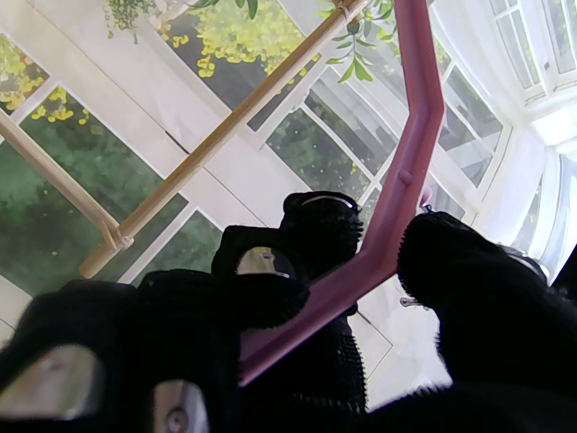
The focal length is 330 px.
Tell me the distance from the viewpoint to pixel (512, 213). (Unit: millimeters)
Pixel (512, 213) sits about 667 mm away.
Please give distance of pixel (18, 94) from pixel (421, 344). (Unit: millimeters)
Roughly 674 mm.
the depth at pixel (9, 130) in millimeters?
Pixel (9, 130) sits about 237 mm away.
